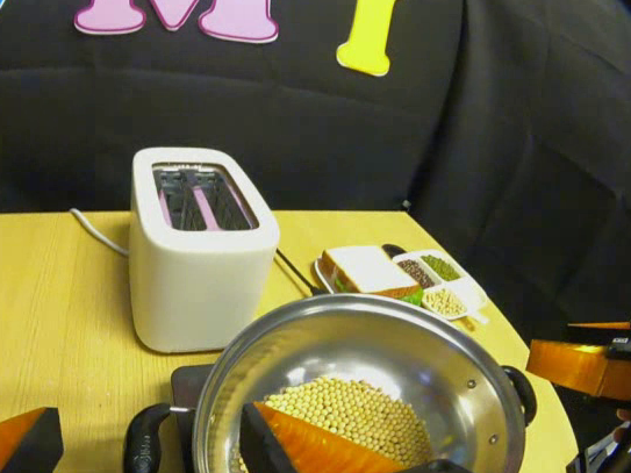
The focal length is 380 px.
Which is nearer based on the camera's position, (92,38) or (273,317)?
(273,317)

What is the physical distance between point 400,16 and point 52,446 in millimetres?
879

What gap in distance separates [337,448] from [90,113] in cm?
60.8

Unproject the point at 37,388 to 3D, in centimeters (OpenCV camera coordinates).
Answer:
(-23.8, 16.5, 24.7)

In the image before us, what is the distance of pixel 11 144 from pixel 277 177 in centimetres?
51.1

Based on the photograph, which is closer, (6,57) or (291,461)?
(291,461)

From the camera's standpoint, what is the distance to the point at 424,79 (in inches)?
30.91

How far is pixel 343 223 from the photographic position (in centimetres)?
64.4

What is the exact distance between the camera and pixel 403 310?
30.8cm

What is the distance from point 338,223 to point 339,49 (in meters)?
0.371

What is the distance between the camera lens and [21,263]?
373 millimetres

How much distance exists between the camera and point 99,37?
424mm

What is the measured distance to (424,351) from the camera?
308mm

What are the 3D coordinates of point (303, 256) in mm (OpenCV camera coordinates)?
(-16, 31, 532)

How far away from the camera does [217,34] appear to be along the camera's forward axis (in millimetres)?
517

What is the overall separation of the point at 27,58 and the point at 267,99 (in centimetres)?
41.5

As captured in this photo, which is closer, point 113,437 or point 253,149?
point 113,437

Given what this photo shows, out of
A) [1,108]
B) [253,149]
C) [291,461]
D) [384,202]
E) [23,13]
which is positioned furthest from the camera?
[384,202]

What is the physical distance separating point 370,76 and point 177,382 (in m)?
0.707

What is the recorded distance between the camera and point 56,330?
0.312 metres

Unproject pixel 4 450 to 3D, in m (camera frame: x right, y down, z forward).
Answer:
(-0.088, 0.081, 0.069)

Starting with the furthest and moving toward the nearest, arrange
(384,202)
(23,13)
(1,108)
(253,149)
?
1. (384,202)
2. (253,149)
3. (1,108)
4. (23,13)

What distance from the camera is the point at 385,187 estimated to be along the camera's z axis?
947mm
